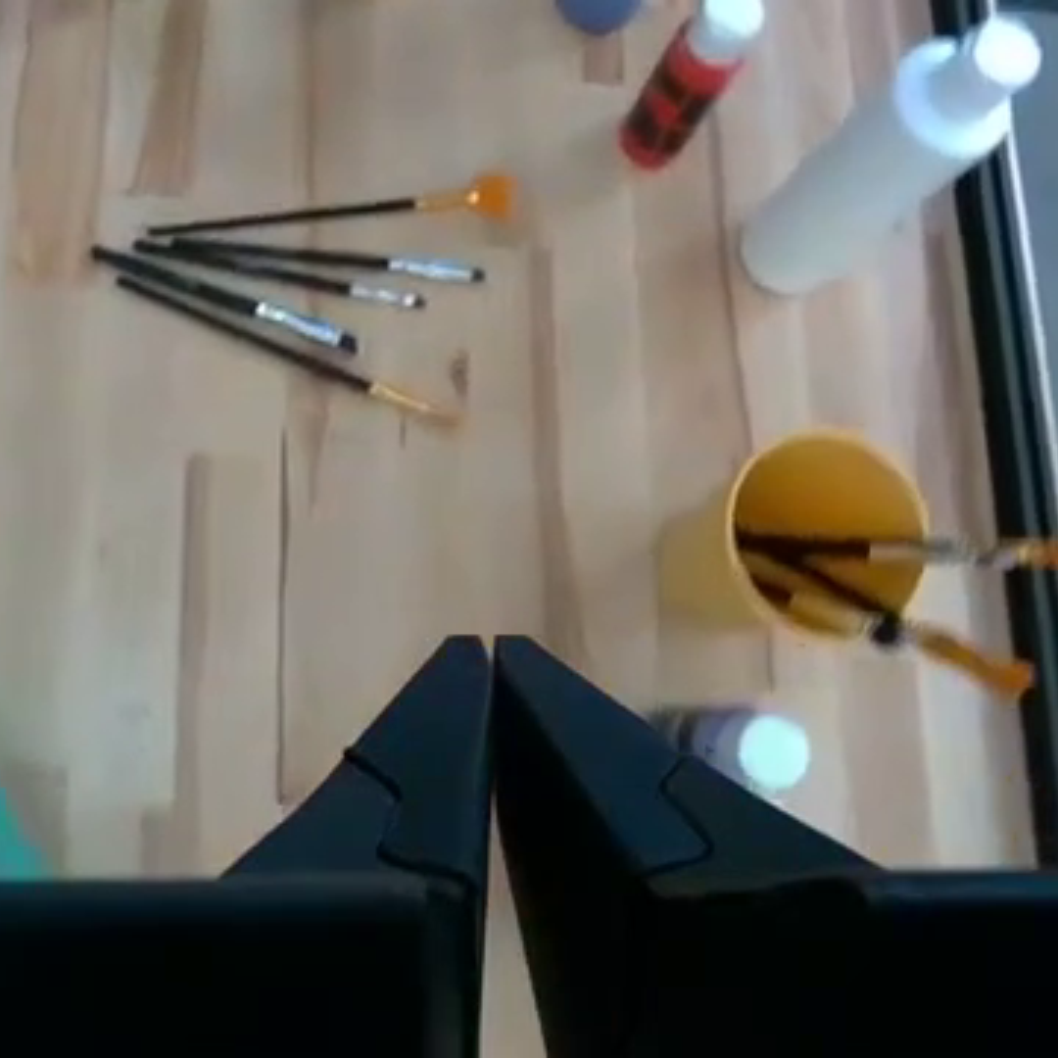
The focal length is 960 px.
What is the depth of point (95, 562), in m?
0.422
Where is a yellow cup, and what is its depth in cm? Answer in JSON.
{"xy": [818, 486], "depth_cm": 39.0}
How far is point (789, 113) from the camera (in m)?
0.513
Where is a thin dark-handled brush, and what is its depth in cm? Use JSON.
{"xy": [315, 327], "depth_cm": 45.2}
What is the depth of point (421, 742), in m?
0.078
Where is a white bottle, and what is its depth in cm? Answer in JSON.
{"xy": [924, 133], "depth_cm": 36.0}
